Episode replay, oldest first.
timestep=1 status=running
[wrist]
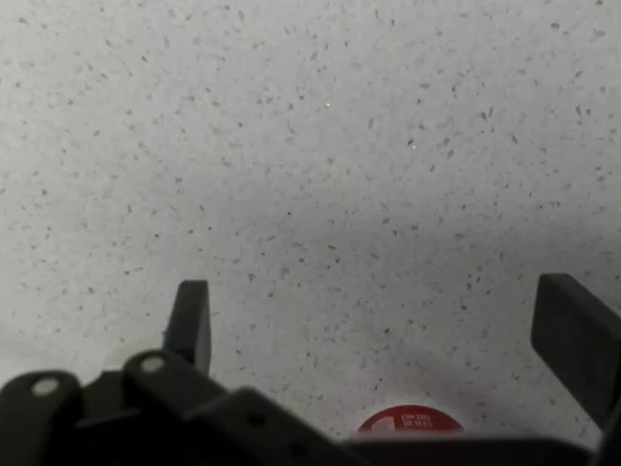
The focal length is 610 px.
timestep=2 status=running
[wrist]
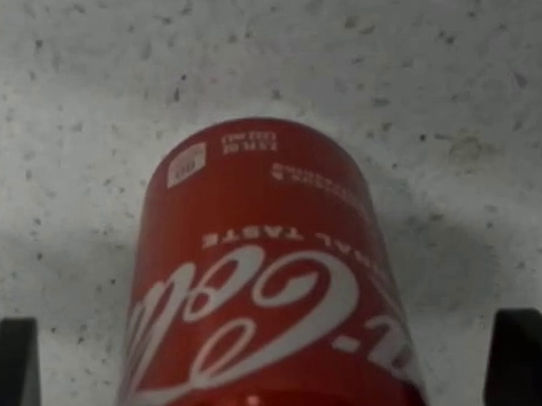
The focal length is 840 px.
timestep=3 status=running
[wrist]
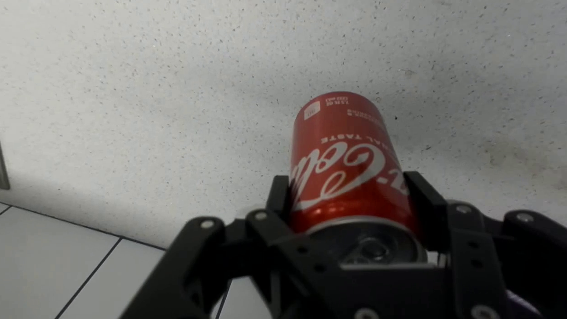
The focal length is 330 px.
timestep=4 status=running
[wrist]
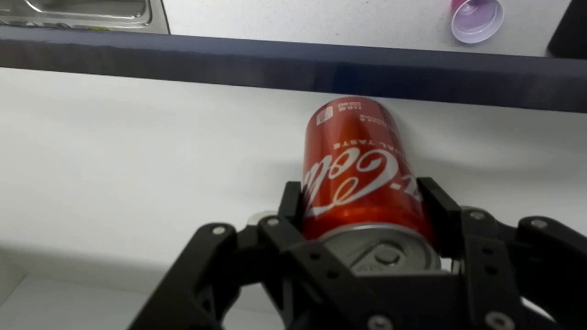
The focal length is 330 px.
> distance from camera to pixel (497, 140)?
roughly 20.6 cm
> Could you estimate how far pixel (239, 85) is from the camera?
roughly 20.9 cm
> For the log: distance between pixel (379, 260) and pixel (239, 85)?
roughly 13.5 cm
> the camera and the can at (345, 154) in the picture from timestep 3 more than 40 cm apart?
no
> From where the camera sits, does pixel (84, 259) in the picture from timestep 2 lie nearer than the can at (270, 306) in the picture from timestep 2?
no
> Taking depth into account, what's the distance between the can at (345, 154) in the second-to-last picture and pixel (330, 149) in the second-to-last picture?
roughly 0.9 cm
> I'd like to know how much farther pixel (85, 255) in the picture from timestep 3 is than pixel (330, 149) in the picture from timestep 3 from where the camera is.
roughly 38.5 cm
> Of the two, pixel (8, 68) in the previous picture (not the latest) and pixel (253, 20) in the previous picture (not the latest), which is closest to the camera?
pixel (253, 20) in the previous picture (not the latest)
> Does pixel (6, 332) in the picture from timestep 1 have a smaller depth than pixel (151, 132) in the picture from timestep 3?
yes
